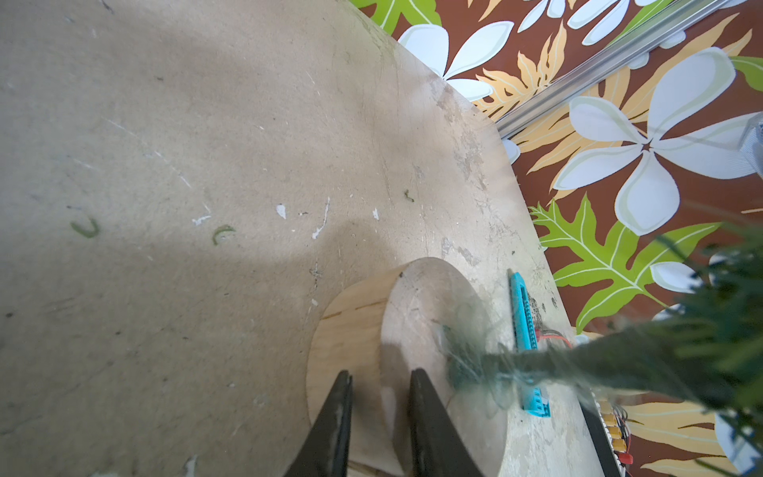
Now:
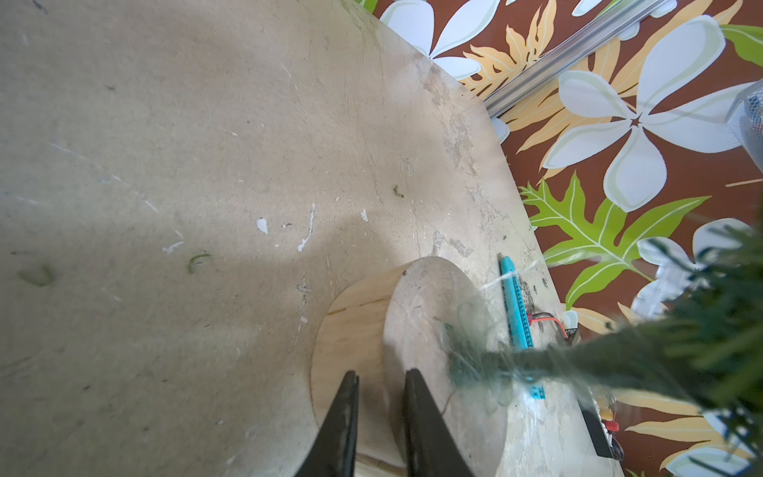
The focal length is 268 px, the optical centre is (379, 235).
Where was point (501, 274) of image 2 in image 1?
[510, 289]
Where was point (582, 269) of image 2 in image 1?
[593, 292]
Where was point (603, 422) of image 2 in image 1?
[616, 453]
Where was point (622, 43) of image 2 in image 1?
[632, 72]
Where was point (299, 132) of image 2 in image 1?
[319, 132]
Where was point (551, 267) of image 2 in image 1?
[561, 288]
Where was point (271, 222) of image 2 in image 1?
[289, 209]
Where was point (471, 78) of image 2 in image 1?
[483, 100]
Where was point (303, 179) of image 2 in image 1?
[321, 174]
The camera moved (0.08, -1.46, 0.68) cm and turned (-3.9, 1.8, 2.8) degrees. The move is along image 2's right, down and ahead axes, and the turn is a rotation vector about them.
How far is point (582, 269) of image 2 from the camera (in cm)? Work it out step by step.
Match in image 1: (593, 292)
Lens distortion: small
With the camera's turn undone = (593, 292) rotated by (3.9, -1.8, -2.8) degrees = (579, 262)
Disparity in y = 262 - 269 = -7 px, too small to triangulate
Estimated depth ≈ 49.5 cm
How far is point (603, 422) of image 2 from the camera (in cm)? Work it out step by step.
Match in image 1: (616, 453)
Lens distortion: small, but non-square pixels can throw off triangulation
Estimated depth ≈ 36.1 cm
